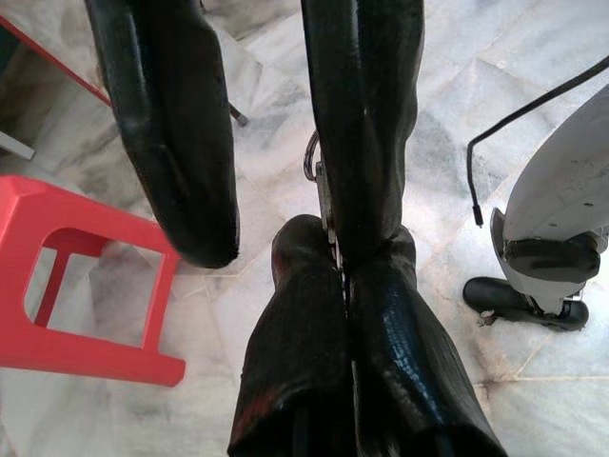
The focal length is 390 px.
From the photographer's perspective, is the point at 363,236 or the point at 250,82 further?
the point at 250,82

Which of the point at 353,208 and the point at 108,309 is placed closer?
the point at 353,208

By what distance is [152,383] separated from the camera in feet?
2.540

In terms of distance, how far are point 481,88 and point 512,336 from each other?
0.518 metres

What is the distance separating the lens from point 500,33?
0.861 metres

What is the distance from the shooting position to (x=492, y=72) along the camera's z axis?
0.833m

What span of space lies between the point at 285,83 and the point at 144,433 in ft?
2.888

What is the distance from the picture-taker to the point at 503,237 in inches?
15.79

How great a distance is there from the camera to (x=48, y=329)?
576 millimetres

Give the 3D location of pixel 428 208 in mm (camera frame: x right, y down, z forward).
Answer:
(240, -37, 761)

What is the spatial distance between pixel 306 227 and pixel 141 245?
72.5 cm

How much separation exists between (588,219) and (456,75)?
65.1cm

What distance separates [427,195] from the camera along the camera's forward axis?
772 millimetres

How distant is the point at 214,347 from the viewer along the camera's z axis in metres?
0.826

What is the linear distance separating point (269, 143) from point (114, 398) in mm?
685

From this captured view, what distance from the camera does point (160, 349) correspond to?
860mm

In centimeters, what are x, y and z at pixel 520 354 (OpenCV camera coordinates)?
(34.6, 20.5, 62.1)

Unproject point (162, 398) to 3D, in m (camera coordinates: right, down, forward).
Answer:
(-0.310, 0.365, 0.824)

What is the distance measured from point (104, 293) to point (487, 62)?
1.040 m

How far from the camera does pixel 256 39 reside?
108.9 cm

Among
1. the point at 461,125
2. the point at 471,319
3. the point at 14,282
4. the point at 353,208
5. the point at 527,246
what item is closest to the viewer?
the point at 353,208

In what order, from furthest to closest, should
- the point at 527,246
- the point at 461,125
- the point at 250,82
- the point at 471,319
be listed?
the point at 250,82 → the point at 461,125 → the point at 471,319 → the point at 527,246

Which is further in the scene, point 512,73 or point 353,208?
point 512,73
